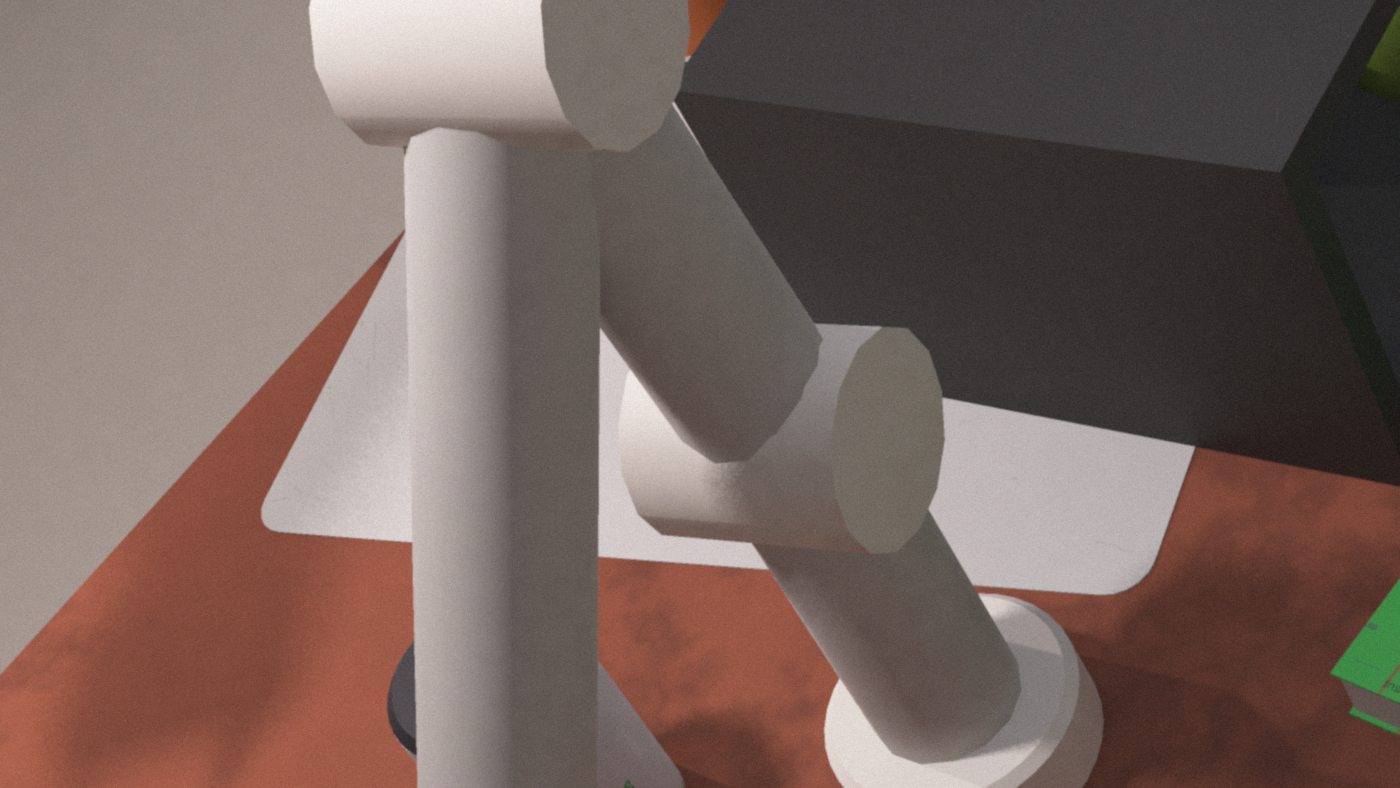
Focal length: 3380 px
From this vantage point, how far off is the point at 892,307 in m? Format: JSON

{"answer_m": 1.31}

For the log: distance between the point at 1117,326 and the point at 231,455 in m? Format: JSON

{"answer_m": 0.45}

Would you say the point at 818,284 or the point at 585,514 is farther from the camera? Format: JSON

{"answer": "point at 818,284"}

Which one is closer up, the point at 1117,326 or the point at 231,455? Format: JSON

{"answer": "point at 1117,326"}

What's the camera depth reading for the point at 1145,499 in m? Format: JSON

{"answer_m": 1.27}

